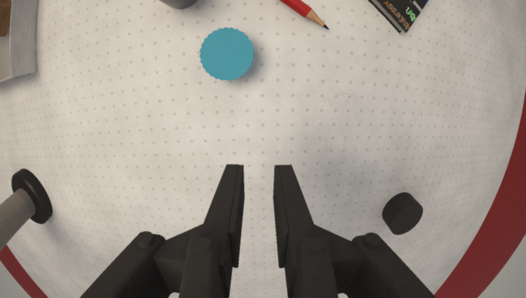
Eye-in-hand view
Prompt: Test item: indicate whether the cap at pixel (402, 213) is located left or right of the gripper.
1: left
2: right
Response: 2: right

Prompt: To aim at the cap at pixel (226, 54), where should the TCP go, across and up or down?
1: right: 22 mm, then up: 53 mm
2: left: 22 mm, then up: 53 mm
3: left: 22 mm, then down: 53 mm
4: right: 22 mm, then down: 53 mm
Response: 2: left: 22 mm, then up: 53 mm

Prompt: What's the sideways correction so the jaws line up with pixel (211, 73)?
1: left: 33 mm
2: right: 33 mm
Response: 1: left: 33 mm

